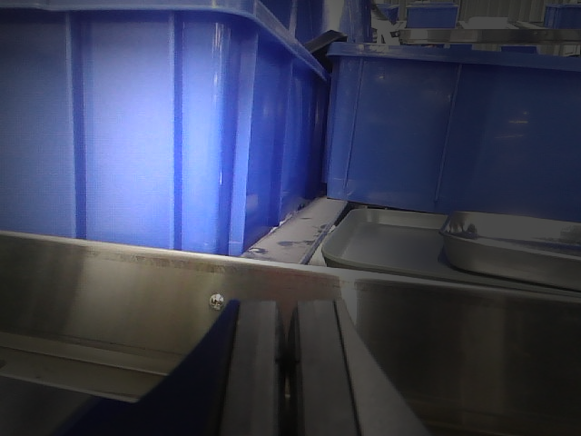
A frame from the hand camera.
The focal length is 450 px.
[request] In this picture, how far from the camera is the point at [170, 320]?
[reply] 10.4 inches.
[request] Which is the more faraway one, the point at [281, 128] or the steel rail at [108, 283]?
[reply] The point at [281, 128].
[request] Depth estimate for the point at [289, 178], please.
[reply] 17.7 inches.
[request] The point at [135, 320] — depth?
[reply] 10.6 inches.
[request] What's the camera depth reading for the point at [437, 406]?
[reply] 9.2 inches.
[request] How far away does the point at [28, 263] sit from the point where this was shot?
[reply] 11.3 inches.
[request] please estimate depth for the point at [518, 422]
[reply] 8.9 inches.
